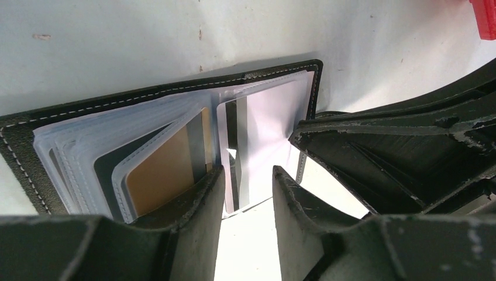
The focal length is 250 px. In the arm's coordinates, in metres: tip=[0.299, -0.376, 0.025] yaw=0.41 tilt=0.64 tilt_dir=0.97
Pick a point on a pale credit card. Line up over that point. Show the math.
Pale credit card: pixel (266, 126)
Spot straight below the gripper: (242, 167)
Error right in the picture ≈ 0.019 m
Error up in the picture ≈ 0.021 m
Picture right, in the arm's axes = (cos(yaw), sin(yaw)) = (cos(0.41), sin(0.41)) = (0.917, 0.399)
Picture up, in the arm's axes = (-sin(yaw), cos(yaw)) = (-0.399, 0.917)
Move = error right × picture right + error up × picture up = 0.019 × (0.917, 0.399) + 0.021 × (-0.399, 0.917) = (0.009, 0.027) m
Target = tip + move = (0.299, -0.376) + (0.009, 0.027) = (0.308, -0.349) m
Distance to move = √(0.009² + 0.027²) = 0.028 m
Lined up to begin with (within 0.02 m)? 0.028 ≥ 0.02, so no
